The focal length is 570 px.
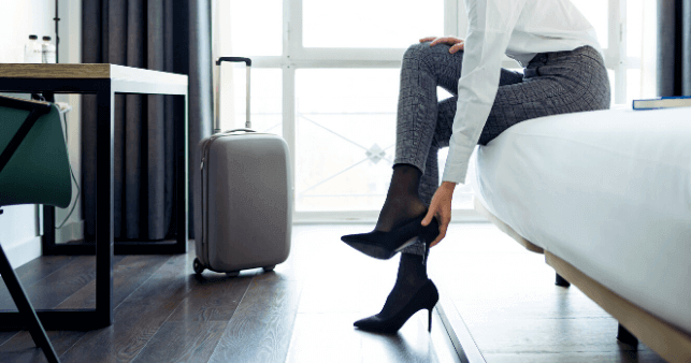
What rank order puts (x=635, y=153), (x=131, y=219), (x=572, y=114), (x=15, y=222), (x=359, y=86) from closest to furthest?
(x=635, y=153) < (x=572, y=114) < (x=15, y=222) < (x=131, y=219) < (x=359, y=86)

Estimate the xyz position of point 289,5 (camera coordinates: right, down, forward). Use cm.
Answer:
(-28, -89, 290)

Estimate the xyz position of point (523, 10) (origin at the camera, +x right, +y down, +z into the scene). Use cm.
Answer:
(38, -37, 123)

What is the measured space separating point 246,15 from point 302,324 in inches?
80.0

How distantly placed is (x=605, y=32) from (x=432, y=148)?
2.18 meters

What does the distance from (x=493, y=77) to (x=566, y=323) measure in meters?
0.69

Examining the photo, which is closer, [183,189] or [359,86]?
[183,189]

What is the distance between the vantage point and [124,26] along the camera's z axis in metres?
2.50

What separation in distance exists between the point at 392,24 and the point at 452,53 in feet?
6.13

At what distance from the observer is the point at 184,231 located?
90.7 inches

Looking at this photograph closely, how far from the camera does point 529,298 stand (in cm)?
164

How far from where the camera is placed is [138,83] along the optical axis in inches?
64.2

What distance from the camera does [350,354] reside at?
1.26 meters

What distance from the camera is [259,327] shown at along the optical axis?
142 centimetres

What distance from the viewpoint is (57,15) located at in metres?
2.46

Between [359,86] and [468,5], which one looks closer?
[468,5]

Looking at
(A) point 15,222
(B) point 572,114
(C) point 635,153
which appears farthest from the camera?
(A) point 15,222

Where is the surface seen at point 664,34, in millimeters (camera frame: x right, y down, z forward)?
(1513, -695, 2701)

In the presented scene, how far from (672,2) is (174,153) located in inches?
95.9

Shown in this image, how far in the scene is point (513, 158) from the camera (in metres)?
1.05

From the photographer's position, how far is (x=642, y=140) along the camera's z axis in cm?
65

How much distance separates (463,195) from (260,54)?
143 centimetres

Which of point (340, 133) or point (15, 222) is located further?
point (340, 133)
